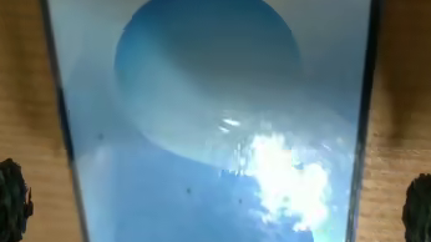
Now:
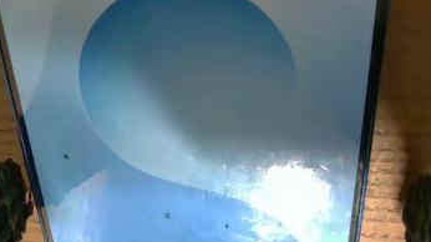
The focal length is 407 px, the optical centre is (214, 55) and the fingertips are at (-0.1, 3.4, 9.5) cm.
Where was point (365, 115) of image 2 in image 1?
[361, 107]
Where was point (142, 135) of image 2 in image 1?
[167, 117]
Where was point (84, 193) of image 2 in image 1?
[113, 169]
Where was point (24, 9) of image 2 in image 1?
[70, 7]
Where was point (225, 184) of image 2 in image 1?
[239, 162]
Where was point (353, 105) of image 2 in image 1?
[349, 98]
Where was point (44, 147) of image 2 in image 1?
[81, 129]
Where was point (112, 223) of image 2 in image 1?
[137, 197]
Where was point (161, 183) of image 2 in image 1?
[182, 161]
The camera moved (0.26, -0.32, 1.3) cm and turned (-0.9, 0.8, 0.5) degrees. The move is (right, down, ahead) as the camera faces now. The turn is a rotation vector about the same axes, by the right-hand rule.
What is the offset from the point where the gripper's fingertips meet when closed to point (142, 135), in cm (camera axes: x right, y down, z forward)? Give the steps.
Match in image 1: (167, 117)
Lens distortion: small
Corrected for the turn = (167, 117) rotated by (0.9, -0.8, -0.5) degrees = (162, 111)
Shift in y = 111 − 135 = -24 px
Pixels from centre = 111 − 55 = 56 px
Depth = (focal length × move down − pixels from centre × move ahead) / shift = (407 × (-0.32) − 56 × 1.3) / (-24) = (-130.24 − 72.8) / (-24) = -203.04 / (-24) = 8.5 cm
Right of the camera = (x − centre x) × depth / focal length = (142 − 214) × 8.5 / 407 = -1.5 cm
Down from the camera = (y − centre y) × depth / focal length = (135 − 55) × 8.5 / 407 = 1.7 cm
From the fingertips = (right, down, depth) − fingertips = (-1.5, 1.7, 8.5) − (-0.1, 3.4, 9.5) = (-1.4, -1.7, -1.0) cm
Between the fingers? no
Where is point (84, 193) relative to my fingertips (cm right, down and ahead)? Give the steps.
Match in image 1: (113, 169)
Lens distortion: small
Corrected for the turn = (113, 169) rotated by (0.9, -0.8, -0.5) degrees = (108, 163)
Shift in y = 163 − 193 = -30 px
Pixels from centre = 163 − 55 = 108 px
Depth = (focal length × move down − pixels from centre × move ahead) / shift = (407 × (-0.32) − 108 × 1.3) / (-30) = (-130.24 − 140.4) / (-30) = -270.64 / (-30) = 9.0 cm
Right of the camera = (x − centre x) × depth / focal length = (84 − 214) × 9.0 / 407 = -2.9 cm
Down from the camera = (y − centre y) × depth / focal length = (193 − 55) × 9.0 / 407 = 3.1 cm
From the fingertips = (right, down, depth) − fingertips = (-2.9, 3.1, 9.0) − (-0.1, 3.4, 9.5) = (-2.8, -0.3, -0.5) cm
Between the fingers? maybe
